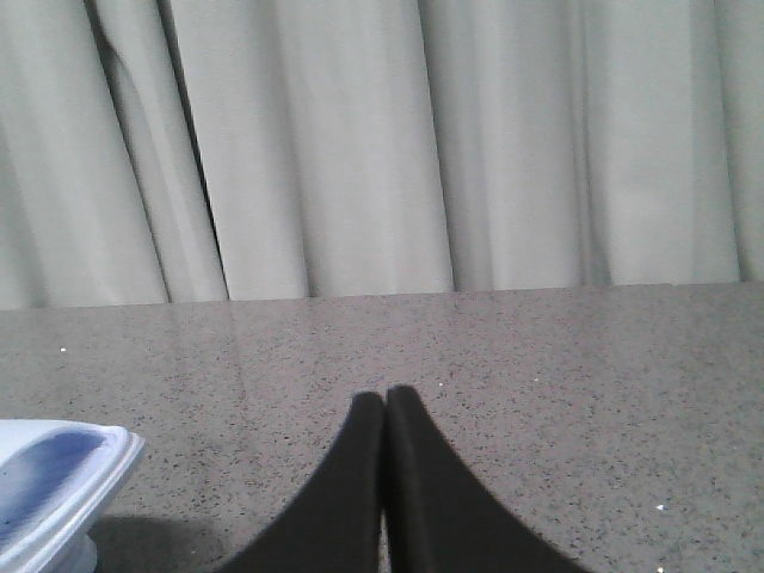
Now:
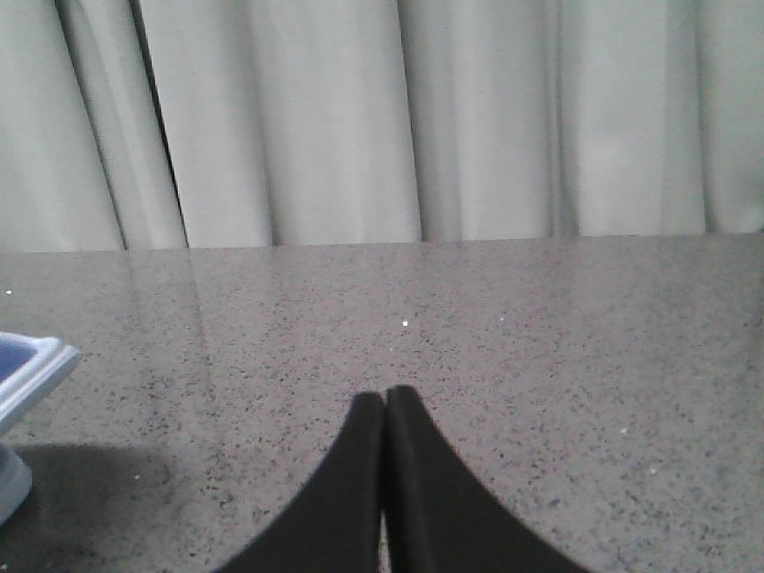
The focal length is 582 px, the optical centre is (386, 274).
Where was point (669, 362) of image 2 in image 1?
[704, 429]
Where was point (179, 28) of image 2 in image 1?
[221, 97]
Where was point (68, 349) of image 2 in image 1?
[136, 440]
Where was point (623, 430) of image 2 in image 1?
[660, 506]
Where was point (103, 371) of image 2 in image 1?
[155, 437]
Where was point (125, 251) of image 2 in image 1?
[170, 304]
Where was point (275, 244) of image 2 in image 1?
[311, 295]
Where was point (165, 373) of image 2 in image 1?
[213, 438]
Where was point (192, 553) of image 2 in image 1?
out of view
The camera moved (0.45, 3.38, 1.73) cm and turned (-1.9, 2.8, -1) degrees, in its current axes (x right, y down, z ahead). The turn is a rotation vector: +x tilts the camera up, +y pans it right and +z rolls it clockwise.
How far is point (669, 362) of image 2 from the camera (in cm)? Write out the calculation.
Same point in image 1: (704, 429)
Lens distortion: small
Without the rotation = (704, 429) rotated by (1.9, -2.8, 1) degrees = (663, 410)
Shift in y = 410 − 362 = 48 px
Pixels from centre = 410 − 274 = 136 px
Depth = (focal length × move down − pixels from centre × move ahead) / shift = (582 × 3.38 − 136 × 1.73) / 48 = (1967.16 − 235.28) / 48 = 1731.88 / 48 = 36.1 cm
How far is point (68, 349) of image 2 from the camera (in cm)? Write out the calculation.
Same point in image 1: (136, 440)
Lens distortion: small
Without the rotation = (136, 440) rotated by (1.9, -2.8, 1) degrees = (101, 418)
Shift in y = 418 − 349 = 69 px
Pixels from centre = 418 − 274 = 144 px
Depth = (focal length × move down − pixels from centre × move ahead) / shift = (582 × 3.38 − 144 × 1.73) / 69 = (1967.16 − 249.12) / 69 = 1718.04 / 69 = 24.9 cm
